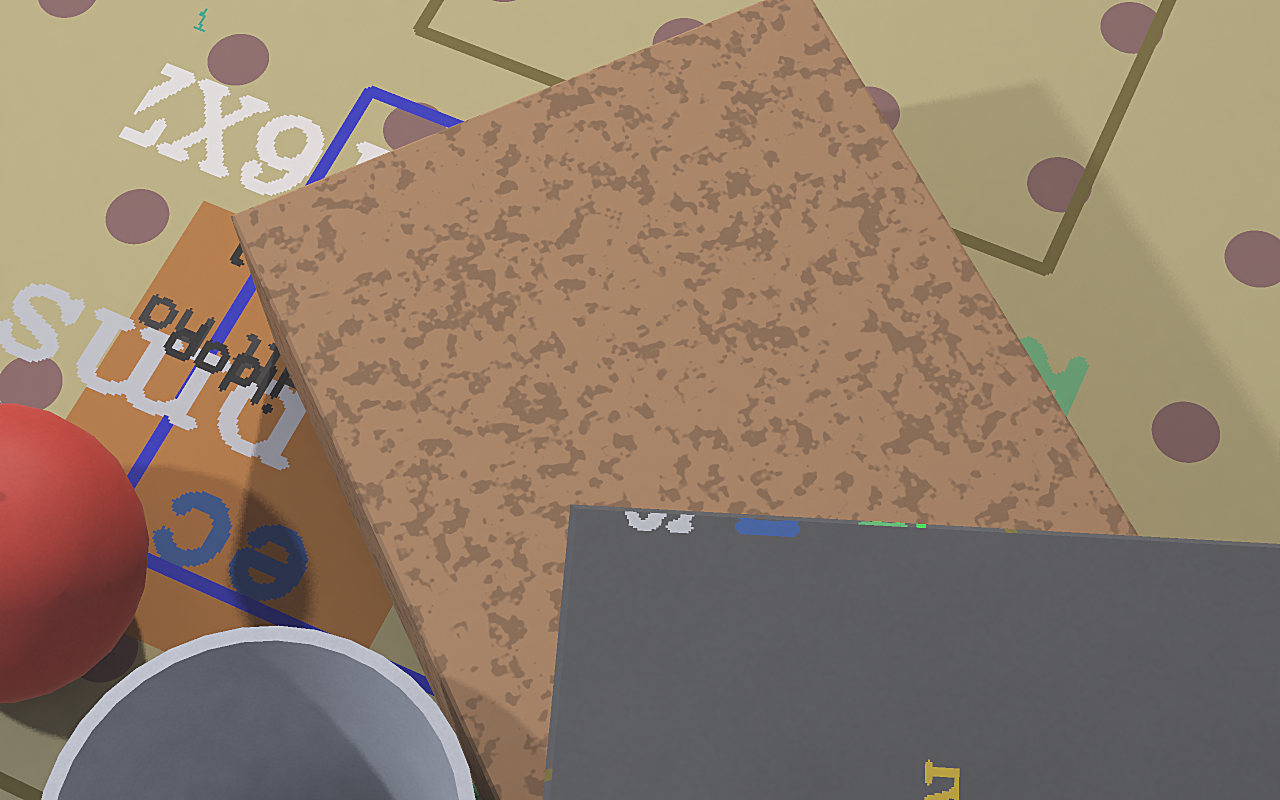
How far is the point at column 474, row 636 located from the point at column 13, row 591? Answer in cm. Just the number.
9.7

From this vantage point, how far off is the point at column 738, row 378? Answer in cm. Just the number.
51.1

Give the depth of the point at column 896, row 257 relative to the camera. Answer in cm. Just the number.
52.2

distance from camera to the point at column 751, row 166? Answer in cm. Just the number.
53.3

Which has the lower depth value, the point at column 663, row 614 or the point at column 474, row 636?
point at column 663, row 614

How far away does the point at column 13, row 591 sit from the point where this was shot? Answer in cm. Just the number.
50.2

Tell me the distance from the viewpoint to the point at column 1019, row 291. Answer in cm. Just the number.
58.6

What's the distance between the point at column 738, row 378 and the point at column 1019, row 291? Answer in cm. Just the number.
10.5

